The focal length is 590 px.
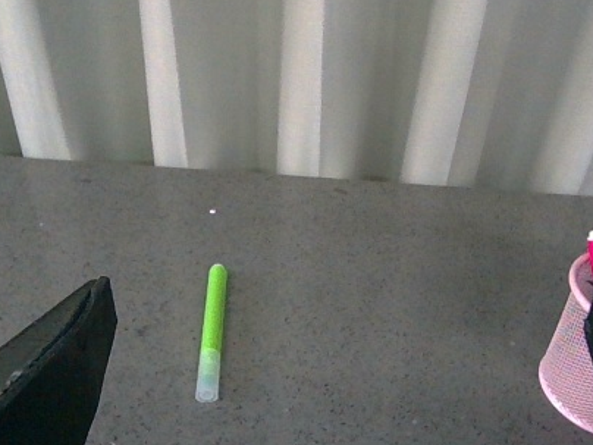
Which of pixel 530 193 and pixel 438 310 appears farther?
pixel 530 193

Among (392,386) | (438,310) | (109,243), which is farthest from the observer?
(109,243)

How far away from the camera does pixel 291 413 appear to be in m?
0.415

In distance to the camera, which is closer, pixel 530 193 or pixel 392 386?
pixel 392 386

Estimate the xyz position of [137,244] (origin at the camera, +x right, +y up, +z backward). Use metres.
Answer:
(-0.152, -0.020, -0.560)

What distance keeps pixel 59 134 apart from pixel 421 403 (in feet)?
1.598

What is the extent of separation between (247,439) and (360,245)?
9.25 inches

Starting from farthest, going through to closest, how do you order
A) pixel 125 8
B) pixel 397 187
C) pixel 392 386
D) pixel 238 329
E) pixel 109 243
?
1. pixel 397 187
2. pixel 125 8
3. pixel 109 243
4. pixel 238 329
5. pixel 392 386

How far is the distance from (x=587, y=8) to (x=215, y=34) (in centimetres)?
37.9

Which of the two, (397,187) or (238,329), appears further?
(397,187)

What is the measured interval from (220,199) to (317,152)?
0.119m

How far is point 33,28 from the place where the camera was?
1.902ft

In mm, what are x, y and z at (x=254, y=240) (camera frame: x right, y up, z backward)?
(-41, -16, -572)

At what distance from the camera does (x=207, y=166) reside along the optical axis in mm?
691

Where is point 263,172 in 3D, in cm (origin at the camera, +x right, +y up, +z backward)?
(-4.1, 6.2, -71.9)

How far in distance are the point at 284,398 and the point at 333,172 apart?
1.044 ft

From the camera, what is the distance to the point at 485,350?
1.551 ft

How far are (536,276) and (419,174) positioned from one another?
0.184 meters

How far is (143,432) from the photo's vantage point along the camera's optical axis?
1.299 feet

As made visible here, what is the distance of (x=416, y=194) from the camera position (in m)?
0.658

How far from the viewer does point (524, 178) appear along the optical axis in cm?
70.5

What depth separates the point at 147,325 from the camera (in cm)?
47.5

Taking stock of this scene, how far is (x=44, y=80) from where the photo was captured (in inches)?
24.28
